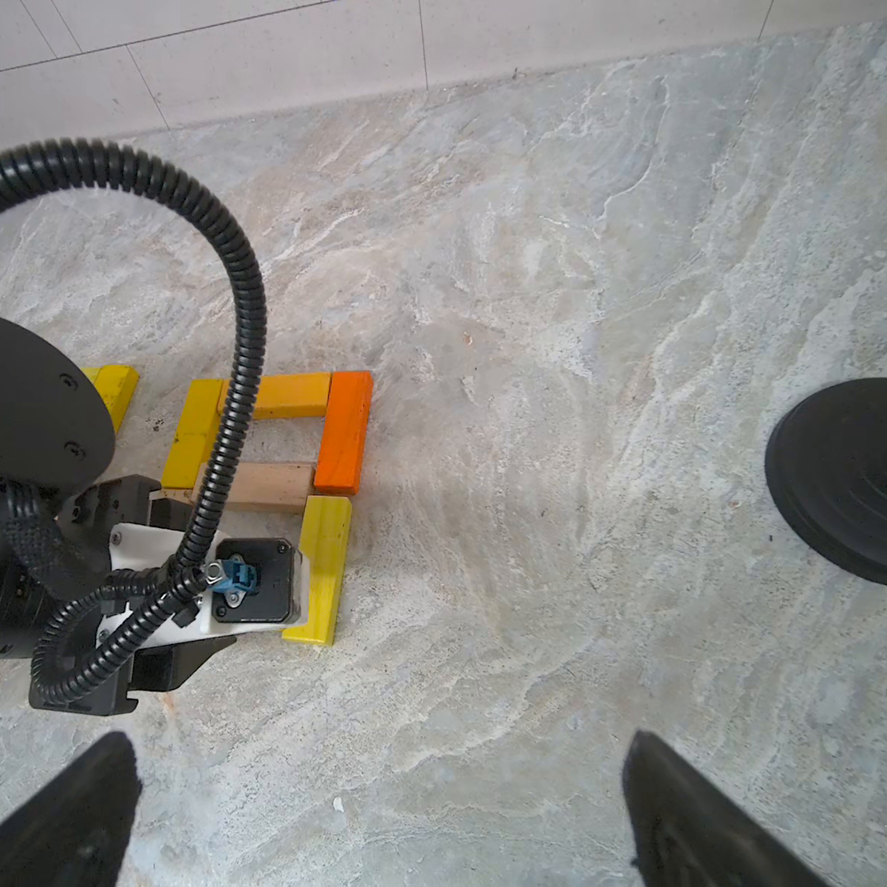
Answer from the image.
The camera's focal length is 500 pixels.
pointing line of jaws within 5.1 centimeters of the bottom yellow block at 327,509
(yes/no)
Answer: no
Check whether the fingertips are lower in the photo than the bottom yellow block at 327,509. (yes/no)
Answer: yes
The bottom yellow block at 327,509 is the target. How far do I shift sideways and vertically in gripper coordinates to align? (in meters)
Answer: left by 0.032 meters; down by 0.082 meters
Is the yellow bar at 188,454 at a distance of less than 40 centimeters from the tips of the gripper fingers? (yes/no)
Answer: yes
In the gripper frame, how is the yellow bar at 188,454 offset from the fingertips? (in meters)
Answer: left by 0.139 meters; down by 0.068 meters; forward by 0.273 meters
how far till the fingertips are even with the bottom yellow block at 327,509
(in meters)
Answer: 0.222 meters
